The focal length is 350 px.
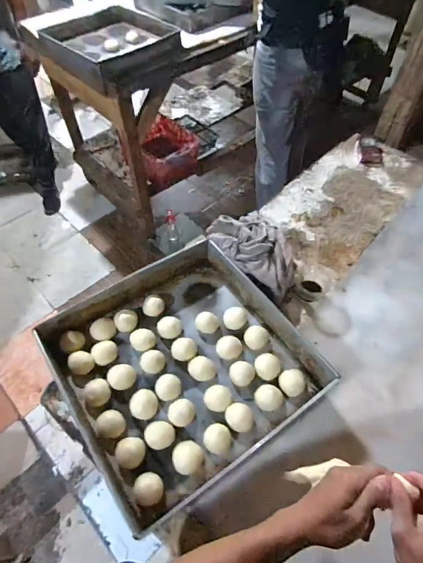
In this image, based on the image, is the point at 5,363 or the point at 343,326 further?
the point at 5,363

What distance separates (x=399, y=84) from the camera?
1.08 metres

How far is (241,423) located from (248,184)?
2.08 meters

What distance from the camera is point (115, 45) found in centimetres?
150.9

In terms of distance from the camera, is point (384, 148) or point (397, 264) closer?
point (397, 264)

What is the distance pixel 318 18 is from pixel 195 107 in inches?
44.68

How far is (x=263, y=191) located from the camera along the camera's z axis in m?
1.89

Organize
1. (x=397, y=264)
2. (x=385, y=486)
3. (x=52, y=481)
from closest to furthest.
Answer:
(x=385, y=486) < (x=397, y=264) < (x=52, y=481)

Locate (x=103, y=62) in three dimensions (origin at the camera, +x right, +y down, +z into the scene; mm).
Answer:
(-393, -791, 1334)

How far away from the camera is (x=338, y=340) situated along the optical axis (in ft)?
2.35

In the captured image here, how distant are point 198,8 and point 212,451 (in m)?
1.85

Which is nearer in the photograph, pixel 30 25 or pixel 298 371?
pixel 298 371

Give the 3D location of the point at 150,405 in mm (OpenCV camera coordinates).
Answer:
(-114, 232, 626)

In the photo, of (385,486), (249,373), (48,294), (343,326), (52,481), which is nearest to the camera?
(385,486)

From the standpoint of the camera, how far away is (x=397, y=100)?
3.579 feet

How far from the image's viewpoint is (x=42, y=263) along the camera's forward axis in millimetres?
2086

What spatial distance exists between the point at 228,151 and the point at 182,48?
34.48 inches

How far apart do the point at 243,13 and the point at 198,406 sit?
1727 millimetres

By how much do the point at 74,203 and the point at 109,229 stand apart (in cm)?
39.0

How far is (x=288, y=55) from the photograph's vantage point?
1.46 meters

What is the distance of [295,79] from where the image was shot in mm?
1545

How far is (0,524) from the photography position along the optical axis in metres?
1.27

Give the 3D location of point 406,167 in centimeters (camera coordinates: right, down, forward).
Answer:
(58.9, -34.0, 107.1)
